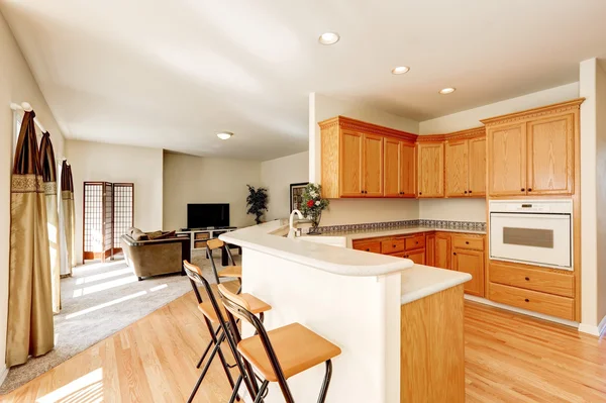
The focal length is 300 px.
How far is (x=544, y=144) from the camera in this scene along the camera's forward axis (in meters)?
3.24

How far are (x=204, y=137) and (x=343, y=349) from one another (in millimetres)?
5834

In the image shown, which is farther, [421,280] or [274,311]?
[274,311]

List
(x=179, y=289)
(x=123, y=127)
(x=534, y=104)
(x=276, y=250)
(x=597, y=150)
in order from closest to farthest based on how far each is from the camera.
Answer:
1. (x=276, y=250)
2. (x=597, y=150)
3. (x=534, y=104)
4. (x=179, y=289)
5. (x=123, y=127)

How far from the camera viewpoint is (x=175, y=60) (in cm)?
289

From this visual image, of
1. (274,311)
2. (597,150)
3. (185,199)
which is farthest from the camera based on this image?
(185,199)

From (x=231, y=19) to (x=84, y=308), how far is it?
3842 mm

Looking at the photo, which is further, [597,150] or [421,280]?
[597,150]

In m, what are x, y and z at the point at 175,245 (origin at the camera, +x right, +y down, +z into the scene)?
(-2.28, 0.79, 5.31)

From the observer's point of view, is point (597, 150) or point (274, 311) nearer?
point (274, 311)

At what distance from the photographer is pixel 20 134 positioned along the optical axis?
7.84ft

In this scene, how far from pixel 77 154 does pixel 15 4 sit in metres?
5.35

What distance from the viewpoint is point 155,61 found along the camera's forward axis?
2904 millimetres

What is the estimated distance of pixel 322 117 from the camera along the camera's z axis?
3.93m

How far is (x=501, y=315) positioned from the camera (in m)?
3.44

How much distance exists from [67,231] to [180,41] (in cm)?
376

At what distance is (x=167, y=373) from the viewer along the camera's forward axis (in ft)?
7.68

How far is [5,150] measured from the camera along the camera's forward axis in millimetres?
2234

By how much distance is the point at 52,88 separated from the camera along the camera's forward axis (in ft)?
11.8

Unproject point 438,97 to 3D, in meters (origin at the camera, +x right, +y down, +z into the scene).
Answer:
(1.82, -1.40, 3.99)

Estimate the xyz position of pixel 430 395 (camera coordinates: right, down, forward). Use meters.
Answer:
(0.60, 0.92, 1.41)

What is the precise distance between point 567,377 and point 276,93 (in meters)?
3.90

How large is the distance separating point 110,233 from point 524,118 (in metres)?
7.84
